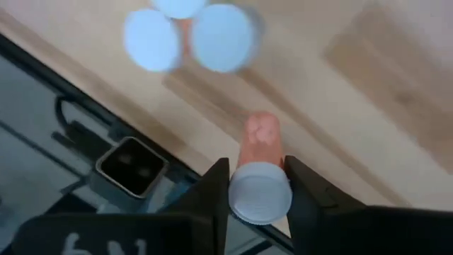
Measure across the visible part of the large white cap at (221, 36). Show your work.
Real size ≈ 2.9 cm
Opposite edges: (191, 31), (258, 44)
Apparent size = √((258 - 191)² + (44 - 31)²) = 68 px
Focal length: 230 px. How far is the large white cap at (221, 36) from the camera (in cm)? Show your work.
Distance = focal length × real size / apparent size = 230 × 2.9 / 68 = 9.8 cm
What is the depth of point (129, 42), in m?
0.10
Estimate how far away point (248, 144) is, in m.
0.10
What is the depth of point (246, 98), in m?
0.18
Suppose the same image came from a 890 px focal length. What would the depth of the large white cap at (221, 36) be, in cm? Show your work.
Distance = focal length × real size / apparent size = 890 × 2.9 / 68 = 38.0 cm
